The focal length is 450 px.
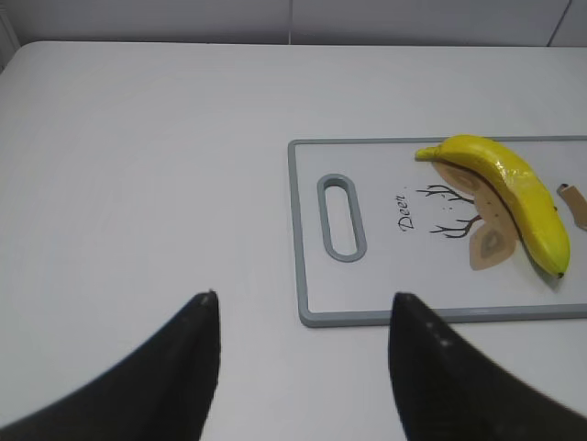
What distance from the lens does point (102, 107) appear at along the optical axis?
55.6 centimetres

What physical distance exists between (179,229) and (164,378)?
0.367 meters

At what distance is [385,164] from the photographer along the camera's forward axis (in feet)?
1.610

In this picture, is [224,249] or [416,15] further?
[416,15]

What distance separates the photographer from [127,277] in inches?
15.67

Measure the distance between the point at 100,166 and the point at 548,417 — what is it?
49.3 centimetres

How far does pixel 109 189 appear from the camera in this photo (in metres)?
0.466

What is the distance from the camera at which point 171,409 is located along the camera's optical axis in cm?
8.1

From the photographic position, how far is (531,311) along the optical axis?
1.249 feet

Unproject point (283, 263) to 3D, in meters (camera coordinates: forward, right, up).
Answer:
(0.411, -0.011, -0.051)

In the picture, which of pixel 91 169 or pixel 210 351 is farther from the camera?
pixel 91 169

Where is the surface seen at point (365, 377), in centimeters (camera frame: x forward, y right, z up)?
(34.5, 5.3, -12.9)

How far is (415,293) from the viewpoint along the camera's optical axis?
0.389 m

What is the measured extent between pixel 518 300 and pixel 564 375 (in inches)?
2.53

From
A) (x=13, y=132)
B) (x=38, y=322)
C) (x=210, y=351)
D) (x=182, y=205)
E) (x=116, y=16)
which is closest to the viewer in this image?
(x=210, y=351)

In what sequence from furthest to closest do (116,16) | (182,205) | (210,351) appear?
(116,16), (182,205), (210,351)

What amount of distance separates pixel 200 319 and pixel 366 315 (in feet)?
0.959

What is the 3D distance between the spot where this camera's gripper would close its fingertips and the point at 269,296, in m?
0.273

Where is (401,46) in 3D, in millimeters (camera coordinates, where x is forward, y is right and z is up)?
(678, 158, 242)

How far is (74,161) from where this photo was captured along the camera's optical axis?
0.492 metres

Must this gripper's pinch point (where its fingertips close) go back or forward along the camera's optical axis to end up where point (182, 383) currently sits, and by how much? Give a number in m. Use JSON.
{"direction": "back", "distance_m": 0.033}

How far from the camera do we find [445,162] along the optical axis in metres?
0.495

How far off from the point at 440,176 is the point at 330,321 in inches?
8.26

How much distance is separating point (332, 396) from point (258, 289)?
0.351ft

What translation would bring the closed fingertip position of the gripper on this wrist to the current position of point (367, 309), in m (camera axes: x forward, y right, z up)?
(0.258, 0.058, -0.052)

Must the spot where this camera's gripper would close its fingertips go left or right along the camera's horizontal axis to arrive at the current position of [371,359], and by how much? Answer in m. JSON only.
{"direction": "right", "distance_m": 0.057}

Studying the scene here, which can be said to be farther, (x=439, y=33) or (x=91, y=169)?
(x=439, y=33)
